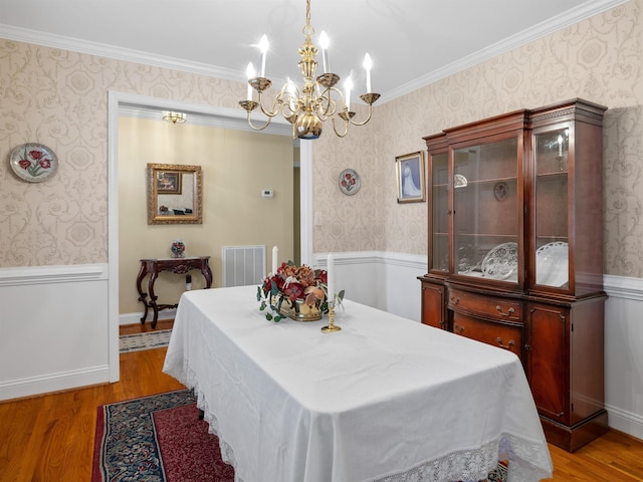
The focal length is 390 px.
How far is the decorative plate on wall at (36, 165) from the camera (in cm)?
285.5
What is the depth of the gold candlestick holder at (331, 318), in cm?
172.6
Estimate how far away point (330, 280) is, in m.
1.676
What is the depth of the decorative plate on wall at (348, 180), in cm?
414.1
